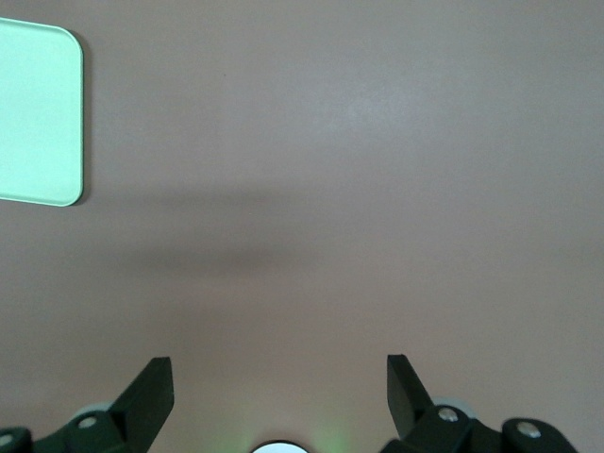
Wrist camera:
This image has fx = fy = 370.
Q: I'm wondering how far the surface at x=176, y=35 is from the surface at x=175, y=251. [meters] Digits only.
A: 0.336
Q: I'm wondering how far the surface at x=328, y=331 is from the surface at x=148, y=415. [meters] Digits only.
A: 0.545
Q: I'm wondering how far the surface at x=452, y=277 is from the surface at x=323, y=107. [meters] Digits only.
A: 0.358
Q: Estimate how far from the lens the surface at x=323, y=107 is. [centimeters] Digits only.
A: 56.1
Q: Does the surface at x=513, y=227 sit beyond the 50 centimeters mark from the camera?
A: Yes.
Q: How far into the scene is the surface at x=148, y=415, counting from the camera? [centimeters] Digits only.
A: 12.6
